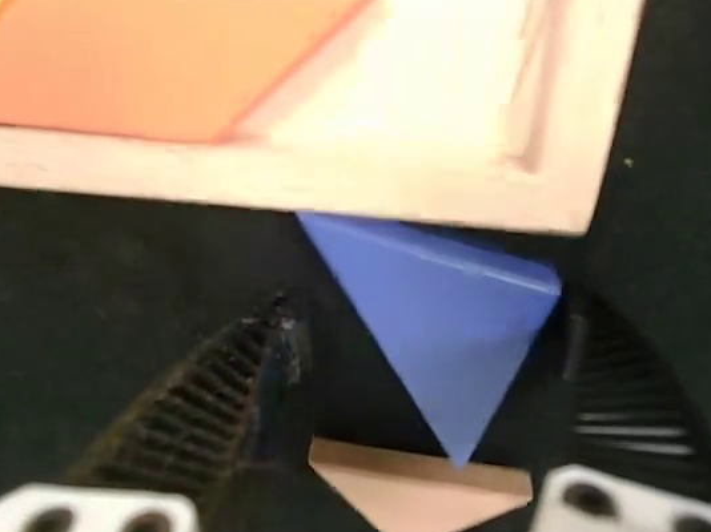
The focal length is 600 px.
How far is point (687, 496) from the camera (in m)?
0.076
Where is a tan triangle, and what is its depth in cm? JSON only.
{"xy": [420, 500], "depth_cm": 13.7}
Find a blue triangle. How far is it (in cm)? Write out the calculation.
Location: (453, 310)
Edges: (378, 341), (511, 257)
Apparent span = sqrt((511 - 378)^2 + (341 - 257)^2) = 157 px
Actual span ≈ 3.0 cm
Distance = focal length * actual span / apparent span = 600 * 3.0 / 157 = 11.5 cm
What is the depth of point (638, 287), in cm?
12.1
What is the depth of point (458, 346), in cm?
11.7
